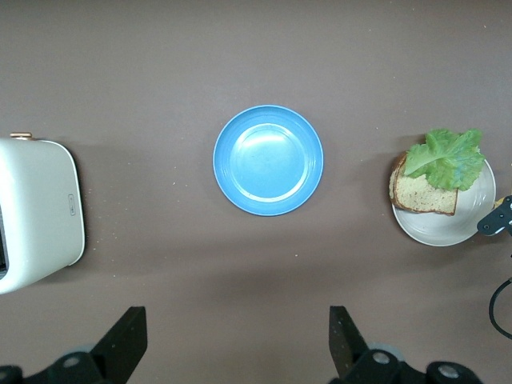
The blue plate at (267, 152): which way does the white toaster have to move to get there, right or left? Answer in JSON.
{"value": "right"}

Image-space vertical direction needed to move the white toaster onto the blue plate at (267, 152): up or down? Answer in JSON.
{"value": "up"}

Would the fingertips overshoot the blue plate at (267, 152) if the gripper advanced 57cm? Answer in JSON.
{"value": true}

